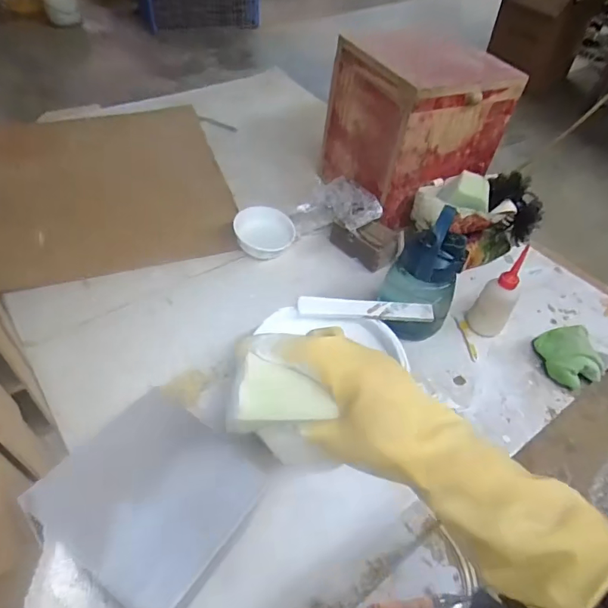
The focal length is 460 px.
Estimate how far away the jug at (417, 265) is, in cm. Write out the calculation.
Edge pixels: (454, 208), (399, 338)
Physical size ~ 21.9 cm
Size in the image = sqrt((454 - 399)**2 + (338 - 208)**2) = 141 px
Distance = focal length * physical size / size in the image = 460 * 21.9 / 141 = 71.4 cm
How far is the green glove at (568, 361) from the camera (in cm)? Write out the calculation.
Edge pixels: (549, 330), (579, 388)
Physical size ~ 10.7 cm
Size in the image = sqrt((579 - 549)**2 + (388 - 330)**2) = 65 px
Distance = focal length * physical size / size in the image = 460 * 10.7 / 65 = 75.7 cm
